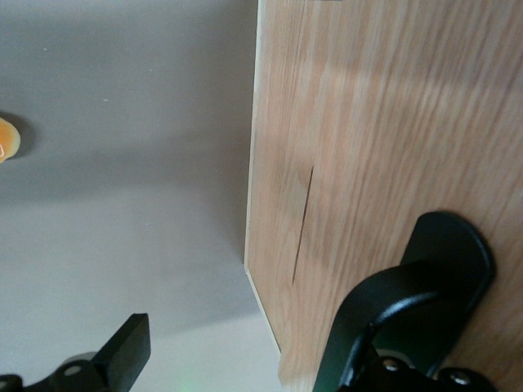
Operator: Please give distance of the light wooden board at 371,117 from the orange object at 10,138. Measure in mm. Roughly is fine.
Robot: 278 mm
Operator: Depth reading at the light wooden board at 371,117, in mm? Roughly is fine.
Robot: 153 mm
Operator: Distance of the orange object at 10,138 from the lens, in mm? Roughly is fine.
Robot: 256 mm
